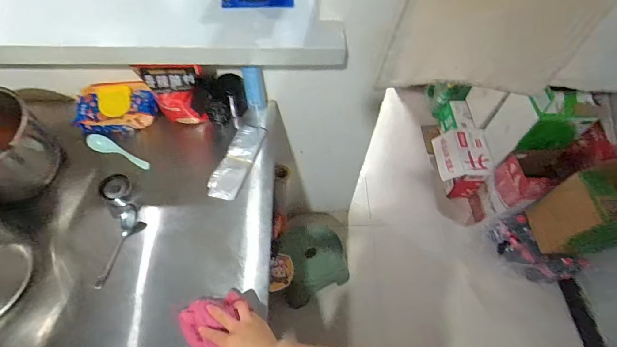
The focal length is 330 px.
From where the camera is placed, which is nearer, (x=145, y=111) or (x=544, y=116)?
(x=145, y=111)

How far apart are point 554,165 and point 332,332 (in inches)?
51.26

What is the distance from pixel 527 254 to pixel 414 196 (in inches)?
21.62

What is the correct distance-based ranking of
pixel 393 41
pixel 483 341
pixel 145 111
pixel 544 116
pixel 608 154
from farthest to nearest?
pixel 483 341, pixel 544 116, pixel 608 154, pixel 145 111, pixel 393 41

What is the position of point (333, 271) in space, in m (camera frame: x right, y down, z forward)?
(0.106, 0.410, 1.364)

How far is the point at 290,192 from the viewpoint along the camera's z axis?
126.3 centimetres

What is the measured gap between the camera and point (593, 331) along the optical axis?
1.443m

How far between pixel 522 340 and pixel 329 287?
3.000ft

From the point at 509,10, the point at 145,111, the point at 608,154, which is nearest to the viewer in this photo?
the point at 509,10

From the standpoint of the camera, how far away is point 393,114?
181.3 cm

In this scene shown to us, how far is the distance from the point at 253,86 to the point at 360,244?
3.100 feet

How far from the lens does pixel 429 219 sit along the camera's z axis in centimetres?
167.9

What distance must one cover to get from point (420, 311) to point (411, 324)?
0.066 meters

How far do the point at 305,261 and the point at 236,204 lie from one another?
2.216 feet

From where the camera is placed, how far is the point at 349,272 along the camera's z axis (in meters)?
1.434

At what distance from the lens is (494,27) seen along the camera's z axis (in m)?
0.683

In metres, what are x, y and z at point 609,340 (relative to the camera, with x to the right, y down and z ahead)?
(1.338, 0.743, 1.445)

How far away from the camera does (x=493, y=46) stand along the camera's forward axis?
71.9 cm

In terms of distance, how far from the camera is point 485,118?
5.468 ft

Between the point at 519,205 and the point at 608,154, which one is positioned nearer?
the point at 608,154

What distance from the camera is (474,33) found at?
76.2 centimetres

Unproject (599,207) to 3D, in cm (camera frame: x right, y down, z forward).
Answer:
(95.4, 11.2, 106.5)

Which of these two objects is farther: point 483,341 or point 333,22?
point 483,341
